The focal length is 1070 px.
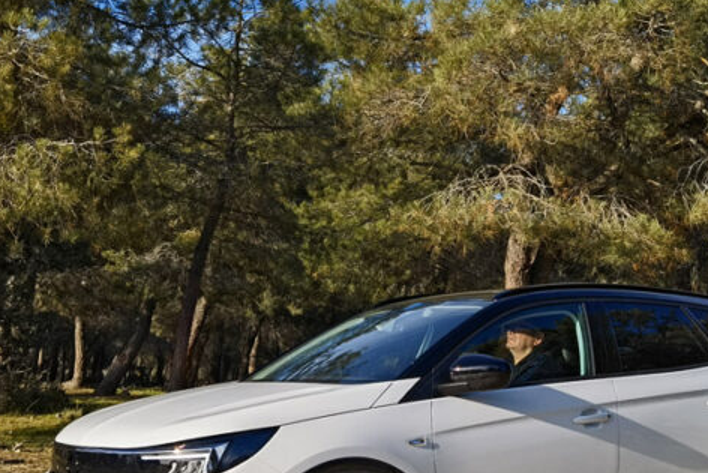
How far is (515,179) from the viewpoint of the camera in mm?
17169

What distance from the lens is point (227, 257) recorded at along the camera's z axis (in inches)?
948

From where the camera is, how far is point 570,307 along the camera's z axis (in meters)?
6.30

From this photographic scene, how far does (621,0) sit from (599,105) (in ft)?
5.94

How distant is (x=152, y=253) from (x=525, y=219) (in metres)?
15.6

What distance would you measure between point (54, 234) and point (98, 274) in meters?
5.21

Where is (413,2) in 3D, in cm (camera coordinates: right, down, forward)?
(100, -394, 1789)

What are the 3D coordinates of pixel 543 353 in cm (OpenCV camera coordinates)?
(107, 66, 606)

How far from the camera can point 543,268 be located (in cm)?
1881

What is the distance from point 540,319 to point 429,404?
103cm

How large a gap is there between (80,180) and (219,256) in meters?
8.83

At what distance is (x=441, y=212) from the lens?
668 inches

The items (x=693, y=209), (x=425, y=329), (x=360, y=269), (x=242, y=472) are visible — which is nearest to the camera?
(x=242, y=472)

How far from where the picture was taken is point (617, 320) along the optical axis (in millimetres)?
6395

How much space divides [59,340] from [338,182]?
4330 cm

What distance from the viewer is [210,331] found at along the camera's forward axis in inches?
1817

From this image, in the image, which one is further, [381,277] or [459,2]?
[381,277]

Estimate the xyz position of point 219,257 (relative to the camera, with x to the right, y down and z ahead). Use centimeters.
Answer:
(-298, 46, 2426)

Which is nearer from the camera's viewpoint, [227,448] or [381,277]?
[227,448]

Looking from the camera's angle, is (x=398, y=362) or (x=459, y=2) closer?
(x=398, y=362)

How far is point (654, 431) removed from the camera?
615 cm

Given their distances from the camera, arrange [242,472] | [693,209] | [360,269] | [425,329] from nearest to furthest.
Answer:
[242,472] < [425,329] < [693,209] < [360,269]

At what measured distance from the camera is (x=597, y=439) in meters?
5.92
